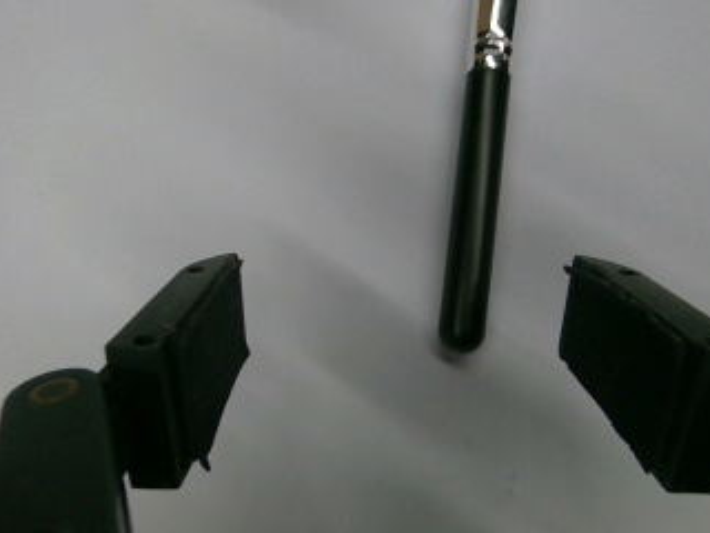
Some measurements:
the slender handle measured width: 1.1 cm
the slender handle max extent: 7.5 cm
